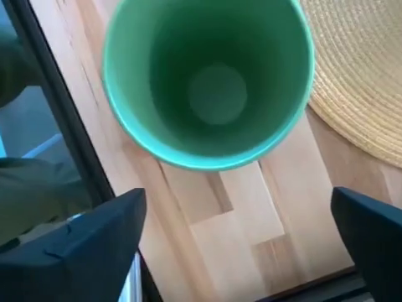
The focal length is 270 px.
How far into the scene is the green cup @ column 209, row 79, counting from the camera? About 233 mm from the camera.
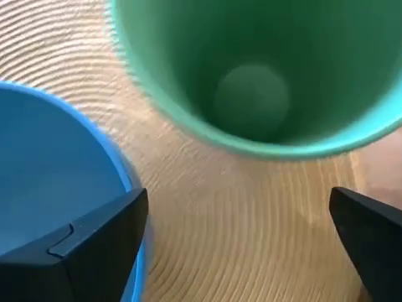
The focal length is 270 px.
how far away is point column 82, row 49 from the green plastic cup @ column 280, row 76 It comes to 145 mm.
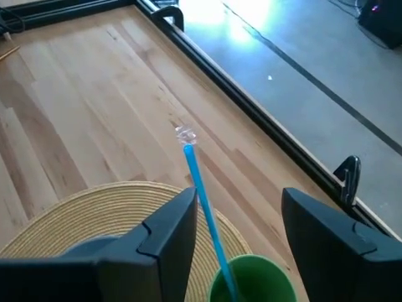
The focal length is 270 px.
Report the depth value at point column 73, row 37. The depth is 639 mm.
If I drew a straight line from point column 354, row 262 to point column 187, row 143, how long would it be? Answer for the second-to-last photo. About 128 mm.
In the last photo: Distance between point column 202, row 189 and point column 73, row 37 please I'd say 600 mm.
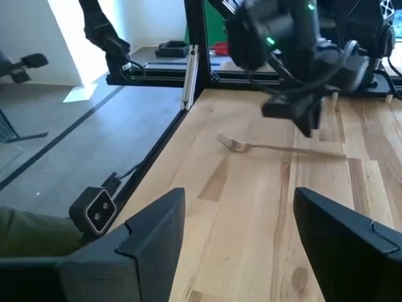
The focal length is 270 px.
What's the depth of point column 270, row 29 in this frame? That's 312 mm.
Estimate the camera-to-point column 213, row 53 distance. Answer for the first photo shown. 214 mm, roughly.
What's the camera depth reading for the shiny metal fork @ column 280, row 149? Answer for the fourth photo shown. About 464 mm from the camera.
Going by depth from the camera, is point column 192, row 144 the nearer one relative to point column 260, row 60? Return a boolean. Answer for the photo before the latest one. true
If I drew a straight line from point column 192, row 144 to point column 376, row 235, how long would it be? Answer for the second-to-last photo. roughly 437 mm
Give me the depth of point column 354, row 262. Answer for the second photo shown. Roughly 89 mm.
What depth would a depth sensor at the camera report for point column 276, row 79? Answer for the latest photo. About 648 mm.
